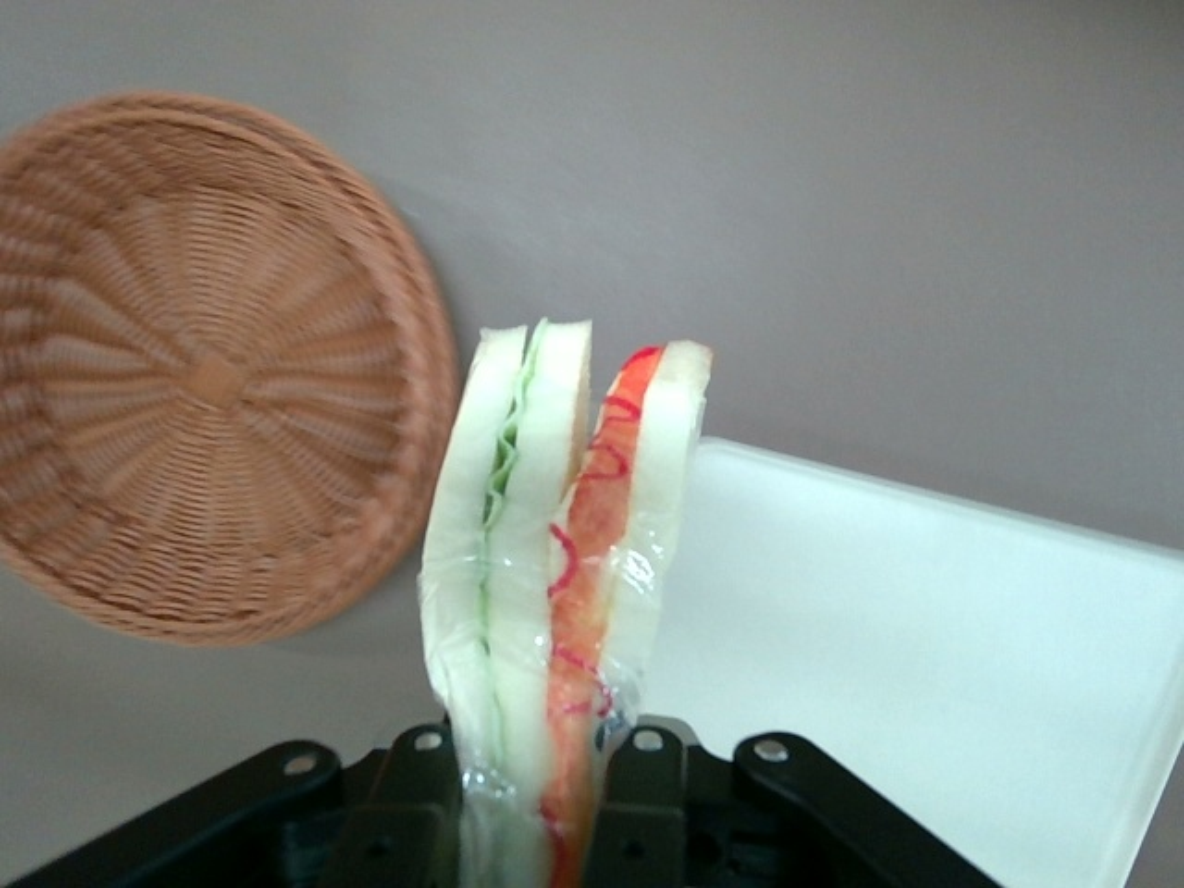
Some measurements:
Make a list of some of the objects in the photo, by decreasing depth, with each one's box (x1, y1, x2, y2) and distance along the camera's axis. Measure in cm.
white tray: [646, 440, 1184, 888]; 46.3 cm
brown wicker basket: [0, 92, 457, 646]; 41.8 cm

